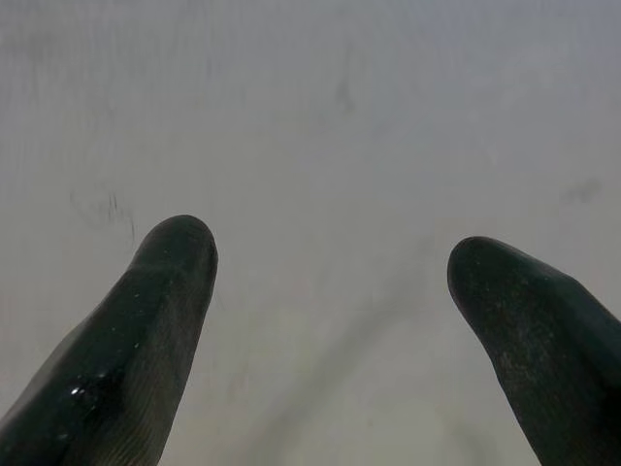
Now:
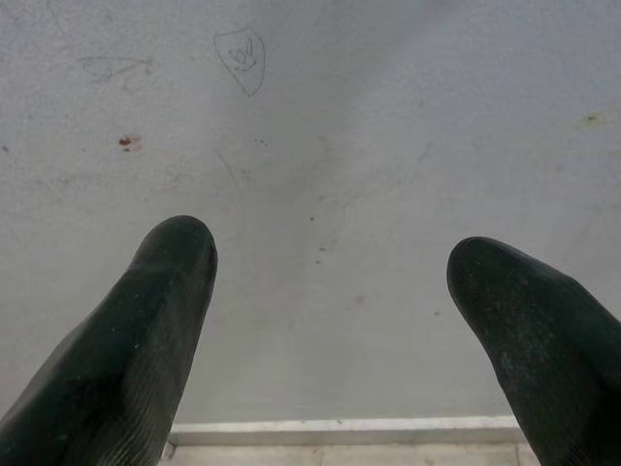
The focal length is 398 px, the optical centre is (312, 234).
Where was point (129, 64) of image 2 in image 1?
out of view
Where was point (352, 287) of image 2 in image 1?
[274, 420]
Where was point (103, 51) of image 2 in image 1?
out of view
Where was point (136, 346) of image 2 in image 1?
on the gripper
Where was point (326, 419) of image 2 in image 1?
out of view
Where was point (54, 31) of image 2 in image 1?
out of view
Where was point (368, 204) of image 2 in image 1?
[273, 343]
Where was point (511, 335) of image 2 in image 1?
on the gripper
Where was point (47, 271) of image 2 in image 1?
out of view
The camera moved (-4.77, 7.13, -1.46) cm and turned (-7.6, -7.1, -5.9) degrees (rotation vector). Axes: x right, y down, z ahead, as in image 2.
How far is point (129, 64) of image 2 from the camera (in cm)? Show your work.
Match in image 1: out of view, so can't triangulate
Estimated depth ≈ 26.9 cm
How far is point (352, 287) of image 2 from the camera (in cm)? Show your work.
Match in image 1: (274, 420)
Lens distortion: small
With the camera's turn undone = (274, 420) rotated by (7.6, 7.1, 5.9) degrees = (309, 356)
Parallax in y = 356 − 287 = 69 px
Pixels from centre = 356 − 234 = 122 px
Depth = (focal length × move down − pixels from centre × move ahead) / parallax = (398 × 7.13 − 122 × (-1.46)) / 69 = (2837.74 − (-178.12)) / 69 = 3015.86 / 69 = 43.7 cm
